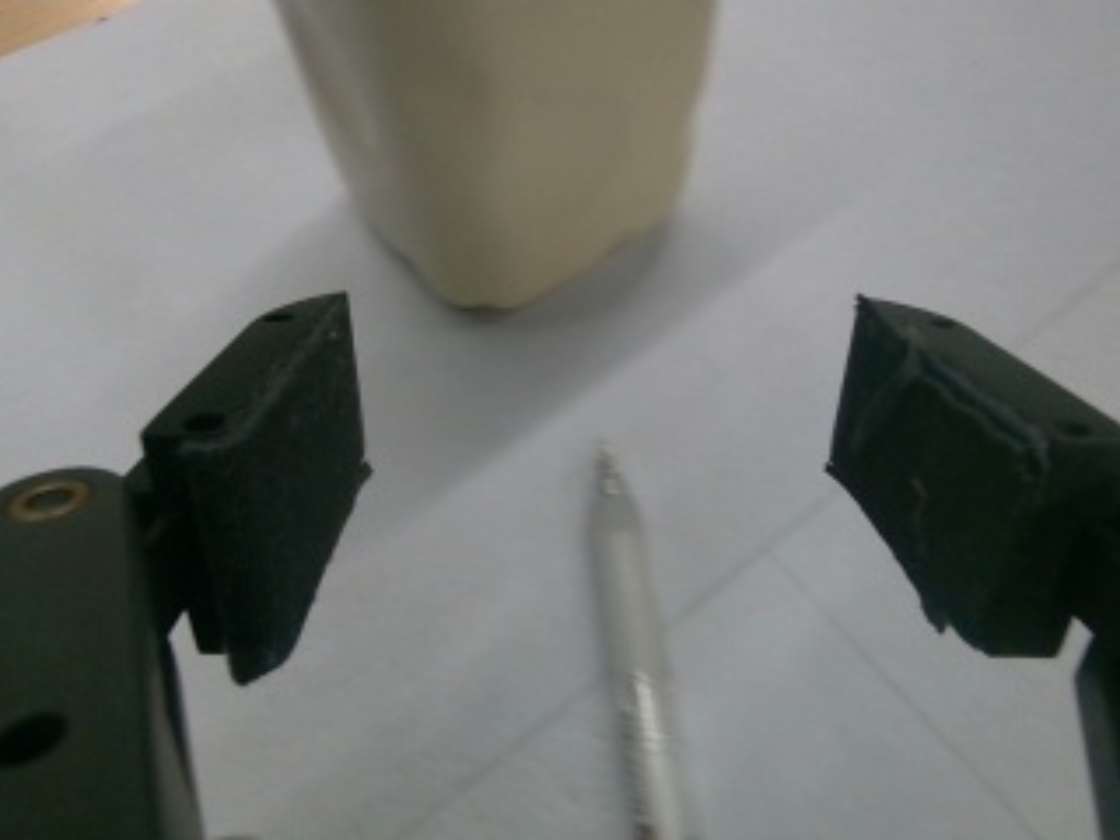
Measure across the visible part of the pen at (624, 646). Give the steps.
Physical size ≈ 1.3 cm
Edges: (604, 649), (663, 641)
Apparent size = sqrt((663 - 604)^2 + (649 - 641)^2) = 60 px
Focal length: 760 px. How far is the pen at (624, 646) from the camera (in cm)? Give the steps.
Distance from the camera = focal length * physical size / apparent size = 760 * 1.3 / 60 = 16.5 cm
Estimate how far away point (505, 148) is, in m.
0.164
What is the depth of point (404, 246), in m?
0.199
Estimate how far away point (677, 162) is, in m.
0.207
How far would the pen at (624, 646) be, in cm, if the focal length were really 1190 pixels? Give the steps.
Distance from the camera = focal length * physical size / apparent size = 1190 * 1.3 / 60 = 25.8 cm
